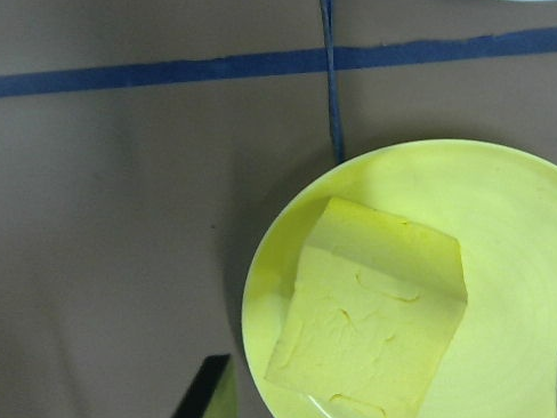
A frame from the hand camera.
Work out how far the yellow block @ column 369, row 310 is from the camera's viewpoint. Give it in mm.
About 202mm.

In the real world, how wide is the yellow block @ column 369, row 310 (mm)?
About 64mm.

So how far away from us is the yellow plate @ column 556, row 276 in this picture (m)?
About 0.248m.

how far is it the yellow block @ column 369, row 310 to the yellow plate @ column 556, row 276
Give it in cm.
About 10.1cm.

